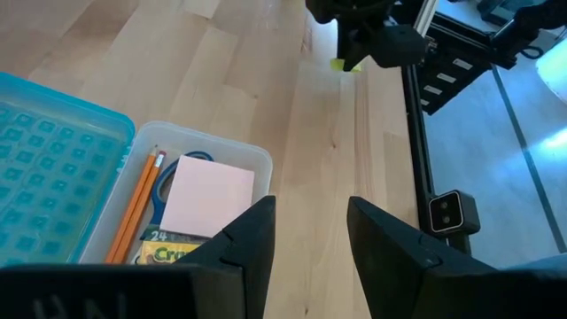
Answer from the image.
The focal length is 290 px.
[request] From this vantage point, how far off is the crayon box at x=164, y=255? Tell me briefly.
[reply] It's 0.221 m away.
[request] Tell me how far it is between the crayon box at x=164, y=255 and the spot at pixel x=260, y=104. Tell me briefly.
[reply] The distance is about 0.222 m.
[request] Order the spot at pixel x=332, y=174 and the spot at pixel x=45, y=171 by distance to the camera: which is closest? Tell me briefly.
[reply] Going with the spot at pixel x=45, y=171.
[request] Which has the larger depth value, the spot at pixel x=260, y=104 or the spot at pixel x=486, y=126? Tell me briefly.
[reply] The more distant is the spot at pixel x=486, y=126.
[request] How far away from the viewer does the spot at pixel x=508, y=80 sit? Tell me briefly.
[reply] I'd estimate 2.535 m.
[request] What is the distance between the camera and the spot at pixel x=120, y=254? Tell me briefly.
[reply] Its depth is about 0.240 m.
